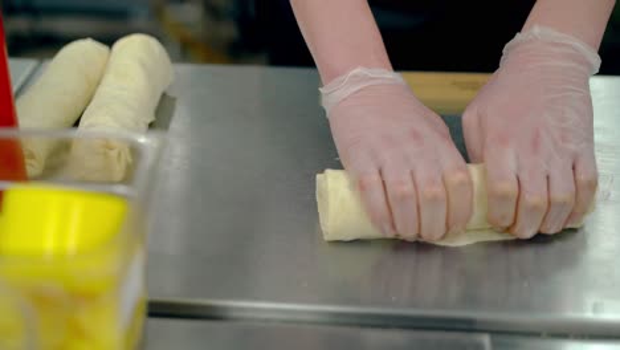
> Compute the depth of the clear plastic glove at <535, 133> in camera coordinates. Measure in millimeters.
about 1005 millimeters
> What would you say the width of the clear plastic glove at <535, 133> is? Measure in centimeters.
about 9.6 centimeters
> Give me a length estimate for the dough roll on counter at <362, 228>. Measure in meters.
about 0.193 meters
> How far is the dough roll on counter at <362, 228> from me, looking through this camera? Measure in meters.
about 0.981 meters
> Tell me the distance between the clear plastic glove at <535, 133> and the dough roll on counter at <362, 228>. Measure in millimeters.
about 151 millimeters
